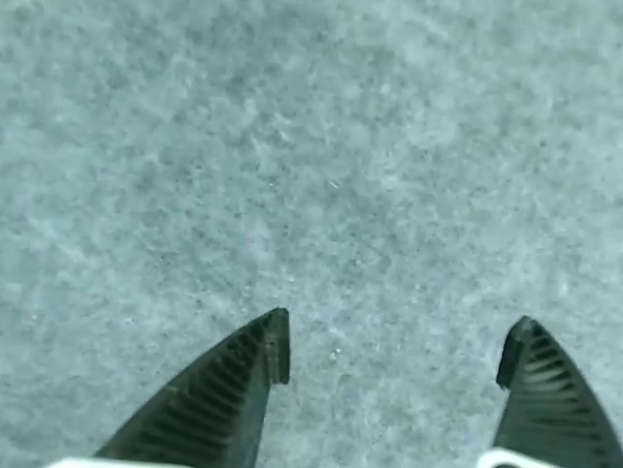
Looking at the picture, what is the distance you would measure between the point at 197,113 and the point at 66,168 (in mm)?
39

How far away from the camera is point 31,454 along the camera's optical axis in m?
0.135

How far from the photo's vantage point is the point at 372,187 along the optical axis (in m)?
0.135

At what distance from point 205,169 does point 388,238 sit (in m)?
0.056

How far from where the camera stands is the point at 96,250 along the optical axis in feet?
0.437

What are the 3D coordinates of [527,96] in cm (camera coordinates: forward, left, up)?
(13.6, -6.4, 4.0)

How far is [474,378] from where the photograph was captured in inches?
5.46

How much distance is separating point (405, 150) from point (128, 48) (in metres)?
0.083

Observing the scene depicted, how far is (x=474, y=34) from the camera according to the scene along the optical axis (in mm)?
134

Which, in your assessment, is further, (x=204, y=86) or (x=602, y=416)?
(x=204, y=86)

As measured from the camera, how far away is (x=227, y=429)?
86mm

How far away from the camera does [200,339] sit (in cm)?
13.5

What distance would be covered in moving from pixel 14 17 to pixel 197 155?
0.203 feet

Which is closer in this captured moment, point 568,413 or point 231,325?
point 568,413

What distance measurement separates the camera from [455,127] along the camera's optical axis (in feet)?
0.444

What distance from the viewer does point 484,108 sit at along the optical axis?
135 mm

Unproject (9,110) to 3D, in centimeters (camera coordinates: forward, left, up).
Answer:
(13.1, 8.3, 3.4)

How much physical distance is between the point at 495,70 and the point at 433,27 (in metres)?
0.022

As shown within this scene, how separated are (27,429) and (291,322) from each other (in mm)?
81

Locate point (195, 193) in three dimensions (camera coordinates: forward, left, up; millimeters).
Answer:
(134, 33, 11)
